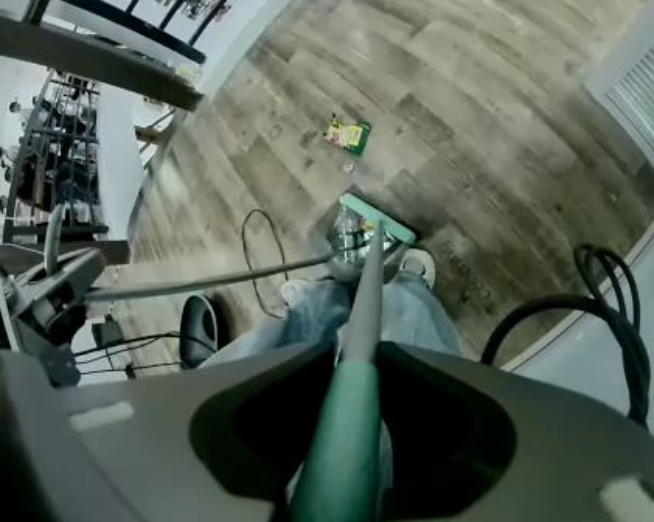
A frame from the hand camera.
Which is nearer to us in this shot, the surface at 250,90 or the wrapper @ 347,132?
In the comparison between the surface at 250,90 and the wrapper @ 347,132, the closer to the camera is the wrapper @ 347,132.
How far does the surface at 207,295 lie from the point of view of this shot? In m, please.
The depth of the surface at 207,295 is 1.183 meters.
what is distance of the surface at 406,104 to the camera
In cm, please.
The depth of the surface at 406,104 is 59.8 centimeters.
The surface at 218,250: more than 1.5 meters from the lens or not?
No.
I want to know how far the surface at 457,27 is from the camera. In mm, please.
The estimated depth of the surface at 457,27 from the camera is 461 millimeters.
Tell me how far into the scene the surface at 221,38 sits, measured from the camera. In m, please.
From the lens, the surface at 221,38 is about 0.849 meters away.
